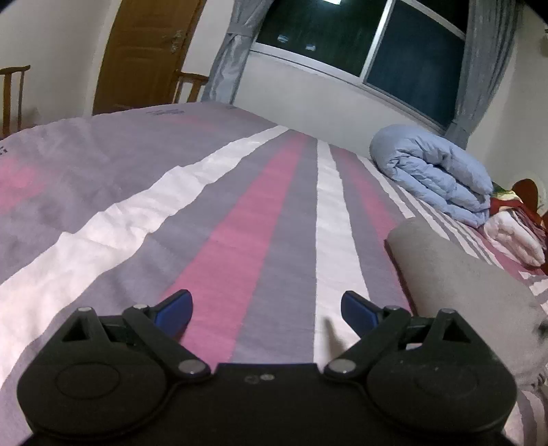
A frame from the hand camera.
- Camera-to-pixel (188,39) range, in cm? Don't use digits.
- one hundred thirty-four centimetres
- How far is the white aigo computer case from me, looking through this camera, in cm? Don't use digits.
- white aigo computer case not visible
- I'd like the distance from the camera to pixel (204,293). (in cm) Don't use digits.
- seventeen centimetres
